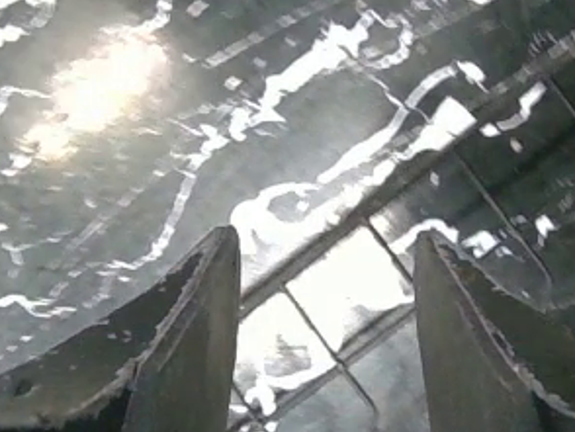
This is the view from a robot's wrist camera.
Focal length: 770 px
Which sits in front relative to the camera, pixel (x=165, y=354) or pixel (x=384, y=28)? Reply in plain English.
Pixel (x=165, y=354) is nearer.
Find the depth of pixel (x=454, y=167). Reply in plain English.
I'd estimate 10.1 in.
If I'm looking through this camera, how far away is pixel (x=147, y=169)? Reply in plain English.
The depth is 11.3 in.
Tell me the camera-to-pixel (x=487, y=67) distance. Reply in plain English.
9.8 in, roughly.
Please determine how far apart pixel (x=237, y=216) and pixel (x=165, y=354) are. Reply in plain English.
About 7.6 in, straight-line.
